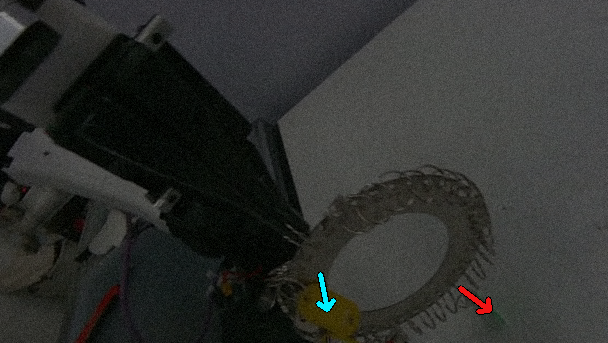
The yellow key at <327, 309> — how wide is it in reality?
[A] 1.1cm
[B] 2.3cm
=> [B]
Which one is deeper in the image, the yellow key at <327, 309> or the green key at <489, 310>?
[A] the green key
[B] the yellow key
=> [A]
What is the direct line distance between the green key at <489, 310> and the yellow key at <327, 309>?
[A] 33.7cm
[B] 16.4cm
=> [B]
